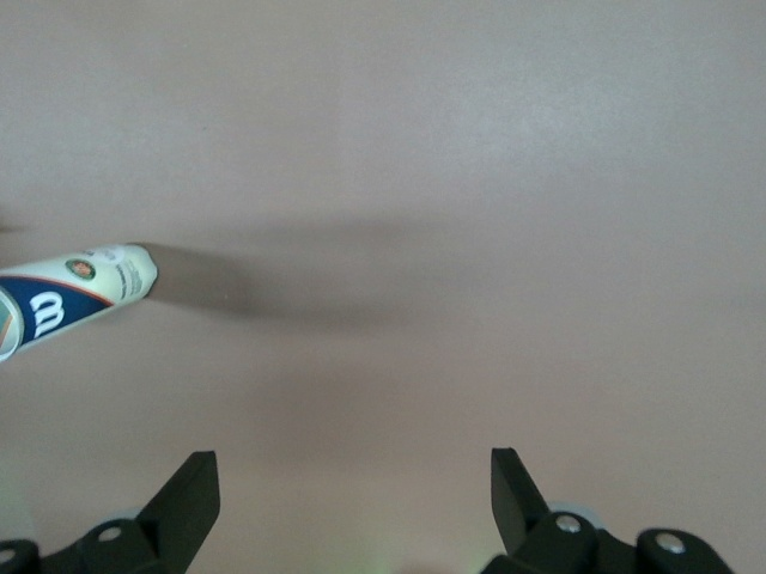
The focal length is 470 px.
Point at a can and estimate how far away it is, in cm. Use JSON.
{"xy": [52, 295], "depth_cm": 41.9}
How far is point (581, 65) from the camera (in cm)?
47.1
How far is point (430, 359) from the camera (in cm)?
57.3
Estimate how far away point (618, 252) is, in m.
0.515
